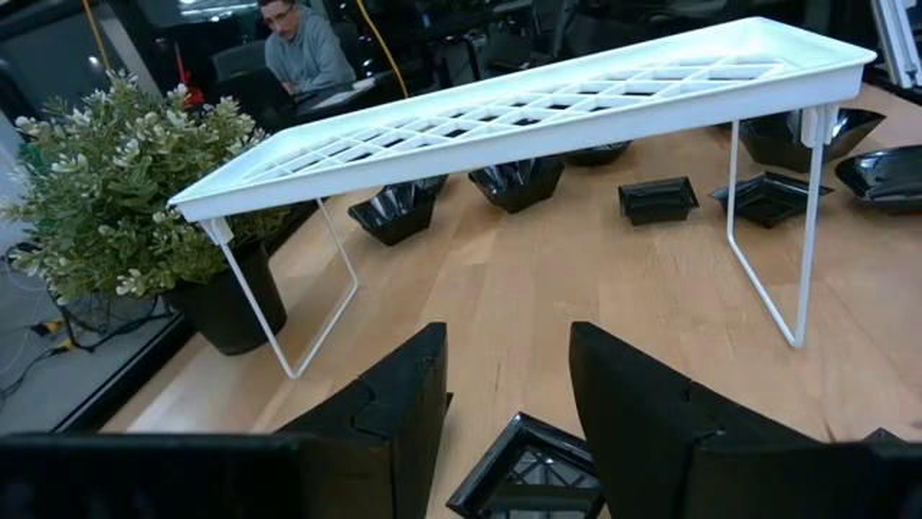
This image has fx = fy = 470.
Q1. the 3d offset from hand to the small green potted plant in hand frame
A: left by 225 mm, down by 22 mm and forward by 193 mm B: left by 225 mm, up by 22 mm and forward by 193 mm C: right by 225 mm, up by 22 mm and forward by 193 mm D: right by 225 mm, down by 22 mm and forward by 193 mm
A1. B

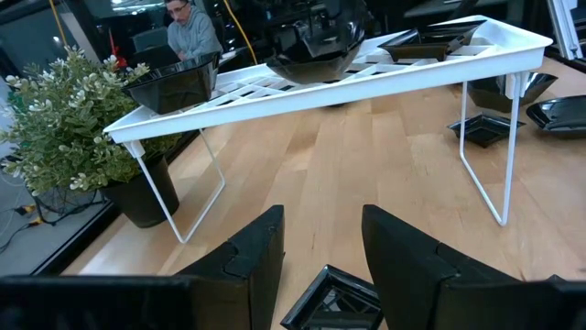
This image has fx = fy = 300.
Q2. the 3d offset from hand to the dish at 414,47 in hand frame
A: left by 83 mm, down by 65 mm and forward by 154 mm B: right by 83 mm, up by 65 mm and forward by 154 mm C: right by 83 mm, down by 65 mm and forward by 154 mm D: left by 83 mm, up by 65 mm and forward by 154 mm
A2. B

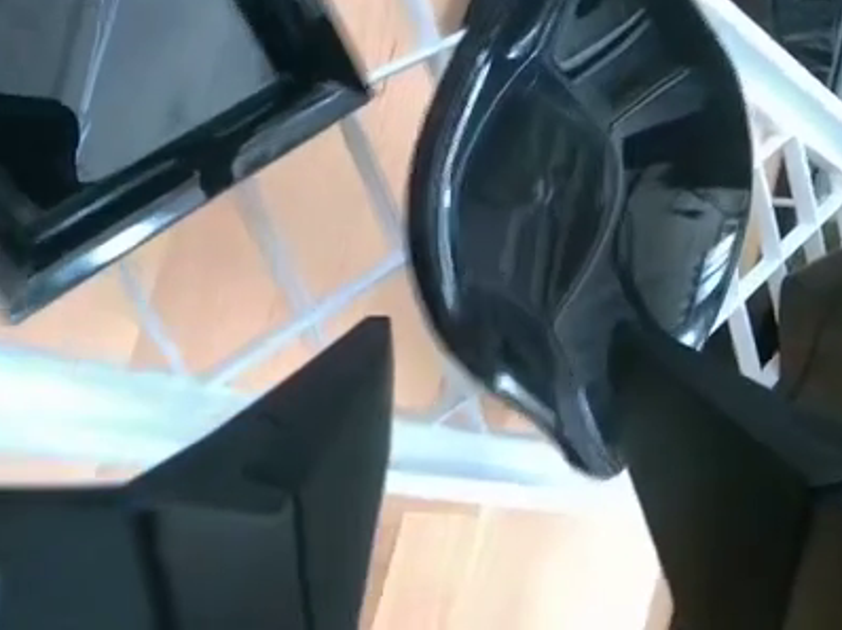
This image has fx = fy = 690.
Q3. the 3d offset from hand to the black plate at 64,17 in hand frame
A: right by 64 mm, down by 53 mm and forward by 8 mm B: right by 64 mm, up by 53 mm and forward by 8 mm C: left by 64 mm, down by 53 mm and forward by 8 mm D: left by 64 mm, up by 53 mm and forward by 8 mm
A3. D

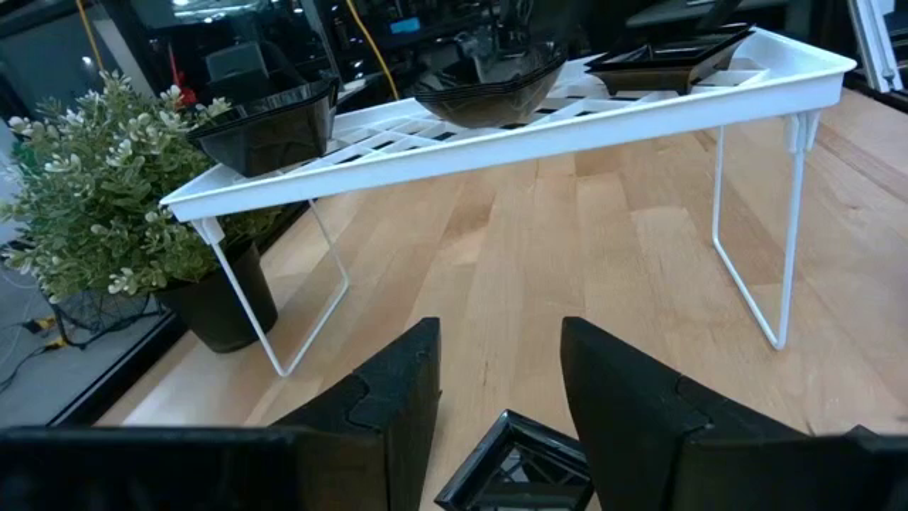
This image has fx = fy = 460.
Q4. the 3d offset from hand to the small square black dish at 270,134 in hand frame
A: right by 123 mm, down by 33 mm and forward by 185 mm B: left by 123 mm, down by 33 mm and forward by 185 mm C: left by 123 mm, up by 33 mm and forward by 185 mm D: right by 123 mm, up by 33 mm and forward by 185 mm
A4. C

